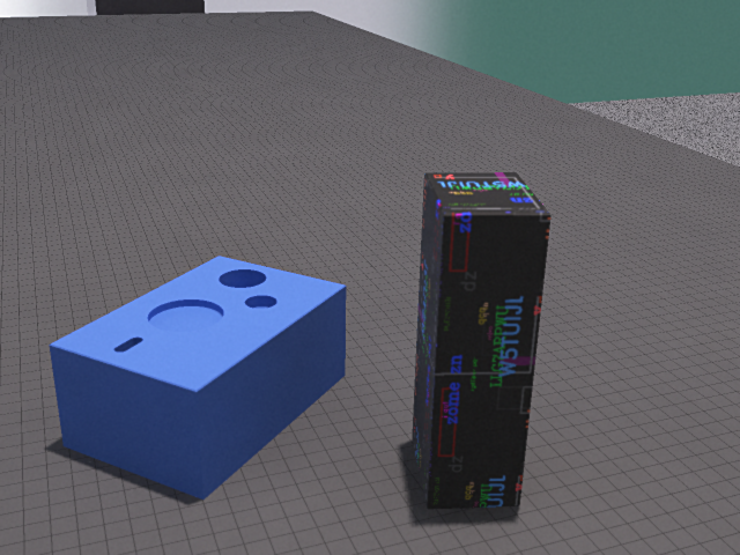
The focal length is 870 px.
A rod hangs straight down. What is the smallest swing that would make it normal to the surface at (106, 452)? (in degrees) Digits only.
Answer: 90
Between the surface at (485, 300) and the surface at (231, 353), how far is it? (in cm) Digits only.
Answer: 12
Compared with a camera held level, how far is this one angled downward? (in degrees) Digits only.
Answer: 23
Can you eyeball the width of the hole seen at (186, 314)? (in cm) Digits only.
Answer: 3
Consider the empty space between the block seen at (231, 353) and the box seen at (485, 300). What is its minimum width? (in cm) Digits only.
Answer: 6
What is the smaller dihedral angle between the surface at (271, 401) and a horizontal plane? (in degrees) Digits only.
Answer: 90
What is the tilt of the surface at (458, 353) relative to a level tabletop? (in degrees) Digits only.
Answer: 90
